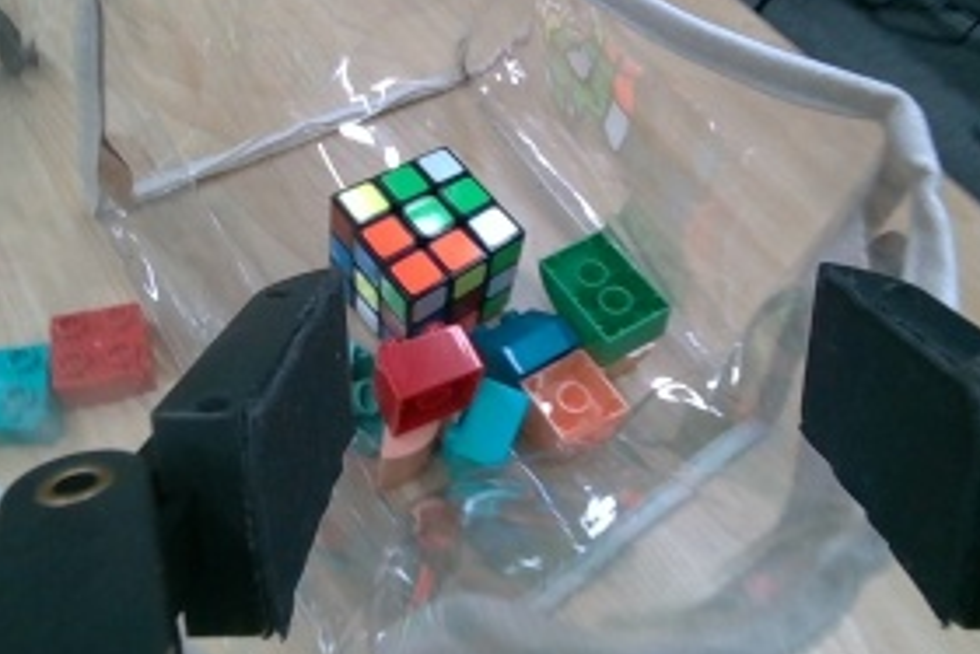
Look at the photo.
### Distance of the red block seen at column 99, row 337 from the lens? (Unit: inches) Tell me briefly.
Around 11.1in.

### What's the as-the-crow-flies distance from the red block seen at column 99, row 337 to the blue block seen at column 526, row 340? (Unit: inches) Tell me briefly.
6.3in

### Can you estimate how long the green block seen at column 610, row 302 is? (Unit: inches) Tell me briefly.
2.0in end to end.

